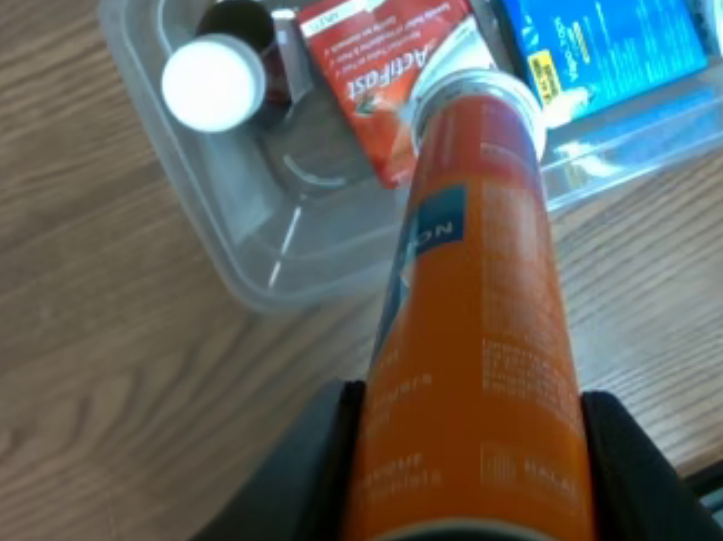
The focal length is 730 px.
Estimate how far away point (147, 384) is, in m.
0.371
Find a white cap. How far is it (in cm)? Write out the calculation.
Pixel: (212, 76)
Opposite edges: (167, 107), (259, 61)
Apparent size = √((259 - 167)² + (107 - 61)²) = 103 px
Actual size ≈ 3.2 cm
Depth = focal length · actual size / apparent size = 730 · 3.2 / 103 = 22.7 cm
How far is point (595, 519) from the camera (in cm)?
7.1
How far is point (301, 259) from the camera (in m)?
0.282
